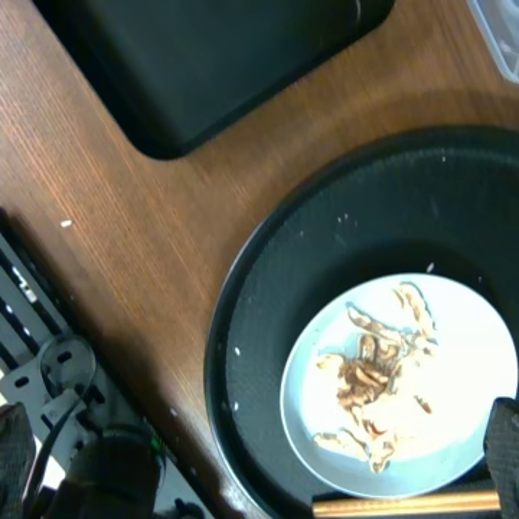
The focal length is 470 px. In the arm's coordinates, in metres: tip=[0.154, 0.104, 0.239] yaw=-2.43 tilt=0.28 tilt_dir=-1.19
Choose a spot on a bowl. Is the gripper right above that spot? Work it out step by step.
Bowl: at (469, 374)
Spot straight below the gripper: (230, 239)
Offset right in the picture ≈ 0.192 m
Offset up in the picture ≈ -0.110 m
Picture right, in the arm's axes = (cos(yaw), sin(yaw)) = (cos(-2.43), sin(-2.43)) = (-0.757, -0.653)
Picture up, in the arm's axes = (-sin(yaw), cos(yaw)) = (0.653, -0.757)
Move = offset right × picture right + offset up × picture up = 0.192 × (-0.757, -0.653) + (-0.110) × (0.653, -0.757) = (-0.217, -0.042) m
New position = tip + move = (0.154, 0.104) + (-0.217, -0.042) = (-0.063, 0.062) m
Distance to move = √((-0.217)² + (-0.042)²) = 0.221 m
Lined up (within 0.02 m)? 0.221 ≥ 0.02, so no
